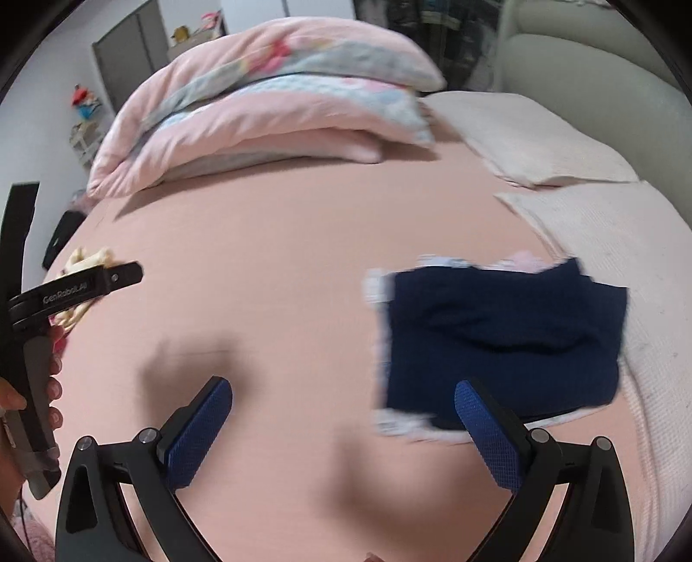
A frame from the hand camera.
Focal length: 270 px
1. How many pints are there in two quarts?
Four pints
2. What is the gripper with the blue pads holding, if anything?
The gripper isn't holding anything; its jaws are open.
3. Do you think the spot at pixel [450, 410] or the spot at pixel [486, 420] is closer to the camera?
The spot at pixel [486, 420] is in front.
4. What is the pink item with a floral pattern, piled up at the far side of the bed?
It is a folded quilt or comforter.
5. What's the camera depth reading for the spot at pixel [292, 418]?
Looks like 8.5 inches.
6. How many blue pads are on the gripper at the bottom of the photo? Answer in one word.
Two
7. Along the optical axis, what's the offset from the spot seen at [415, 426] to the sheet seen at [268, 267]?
The sheet seen at [268, 267] is 5.6 inches farther back.
